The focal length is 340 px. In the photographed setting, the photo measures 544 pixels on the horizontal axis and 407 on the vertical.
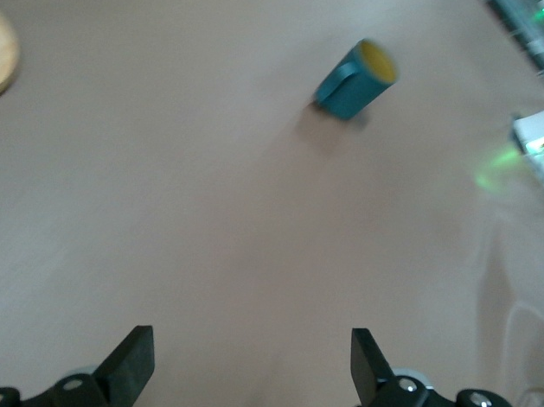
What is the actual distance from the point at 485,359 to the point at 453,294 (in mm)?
104

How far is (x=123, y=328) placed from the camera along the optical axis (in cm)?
27.3

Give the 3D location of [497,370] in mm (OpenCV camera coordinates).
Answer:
(346, 256, 503)

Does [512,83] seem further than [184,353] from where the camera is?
Yes

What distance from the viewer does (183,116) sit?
1.277 ft

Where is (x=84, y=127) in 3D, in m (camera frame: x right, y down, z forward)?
(-0.181, -0.073, 0.324)

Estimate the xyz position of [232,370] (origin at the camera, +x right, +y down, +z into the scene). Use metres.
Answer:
(-0.036, 0.153, 0.304)

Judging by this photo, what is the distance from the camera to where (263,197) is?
1.321ft

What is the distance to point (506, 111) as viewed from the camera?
1.025 m

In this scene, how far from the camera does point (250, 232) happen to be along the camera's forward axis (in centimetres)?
37.4

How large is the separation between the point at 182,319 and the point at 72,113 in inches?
8.76

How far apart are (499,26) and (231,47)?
1504mm

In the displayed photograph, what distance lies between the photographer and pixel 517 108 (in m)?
1.098

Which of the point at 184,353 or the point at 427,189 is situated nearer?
the point at 184,353

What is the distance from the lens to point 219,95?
0.432 m

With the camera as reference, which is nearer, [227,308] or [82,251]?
[82,251]

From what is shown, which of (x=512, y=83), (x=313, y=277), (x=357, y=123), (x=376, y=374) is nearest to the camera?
(x=376, y=374)

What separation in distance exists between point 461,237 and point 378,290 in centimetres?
26.3

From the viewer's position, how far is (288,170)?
44.2cm

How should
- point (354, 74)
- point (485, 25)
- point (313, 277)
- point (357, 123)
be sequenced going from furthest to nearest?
point (485, 25) → point (357, 123) → point (354, 74) → point (313, 277)

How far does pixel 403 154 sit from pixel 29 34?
55.7cm

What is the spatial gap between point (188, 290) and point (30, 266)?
0.416 ft

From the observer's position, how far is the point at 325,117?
0.531m
